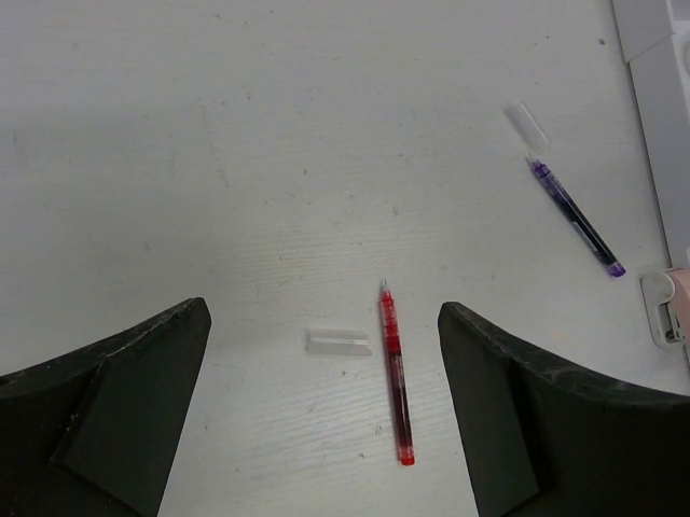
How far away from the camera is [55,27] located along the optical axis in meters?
0.264

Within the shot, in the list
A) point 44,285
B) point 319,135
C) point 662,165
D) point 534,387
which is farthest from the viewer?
point 662,165

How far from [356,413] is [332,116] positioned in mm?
205

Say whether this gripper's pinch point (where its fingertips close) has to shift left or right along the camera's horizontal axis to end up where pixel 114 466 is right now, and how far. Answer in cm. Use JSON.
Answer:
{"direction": "left", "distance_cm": 4.3}

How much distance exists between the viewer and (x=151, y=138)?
27.0cm

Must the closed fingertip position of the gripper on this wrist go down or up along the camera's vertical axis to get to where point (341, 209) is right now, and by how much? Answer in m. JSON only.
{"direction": "up", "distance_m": 0.053}

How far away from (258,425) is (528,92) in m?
0.327

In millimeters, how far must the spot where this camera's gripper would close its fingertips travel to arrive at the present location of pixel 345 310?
139

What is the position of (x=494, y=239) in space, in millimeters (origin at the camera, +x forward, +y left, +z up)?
(320, -119, 17)

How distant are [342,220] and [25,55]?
0.222m

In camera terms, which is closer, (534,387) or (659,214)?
(534,387)

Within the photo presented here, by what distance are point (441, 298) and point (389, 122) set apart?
0.441 ft

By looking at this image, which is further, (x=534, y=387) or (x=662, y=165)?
(x=662, y=165)

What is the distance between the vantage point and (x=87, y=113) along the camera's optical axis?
0.861 ft

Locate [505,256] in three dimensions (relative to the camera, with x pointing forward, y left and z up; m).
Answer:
(0.321, -0.128, 0.004)

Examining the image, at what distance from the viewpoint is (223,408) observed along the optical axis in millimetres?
262

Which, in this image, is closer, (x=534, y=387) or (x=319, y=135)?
(x=534, y=387)

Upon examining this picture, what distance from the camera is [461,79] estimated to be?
32.9 cm

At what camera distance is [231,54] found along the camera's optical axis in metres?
0.288

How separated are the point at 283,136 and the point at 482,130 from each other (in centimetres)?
15.6

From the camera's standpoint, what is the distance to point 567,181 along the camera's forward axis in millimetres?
342

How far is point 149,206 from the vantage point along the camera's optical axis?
265 mm

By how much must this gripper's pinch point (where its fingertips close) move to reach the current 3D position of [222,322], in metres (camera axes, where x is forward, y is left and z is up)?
(0.118, 0.067, -0.021)

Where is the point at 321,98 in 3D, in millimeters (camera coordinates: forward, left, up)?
(300, 11, 117)

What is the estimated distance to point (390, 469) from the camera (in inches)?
11.12

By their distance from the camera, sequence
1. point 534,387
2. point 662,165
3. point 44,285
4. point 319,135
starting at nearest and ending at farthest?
point 534,387
point 44,285
point 319,135
point 662,165

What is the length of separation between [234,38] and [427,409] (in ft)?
0.951
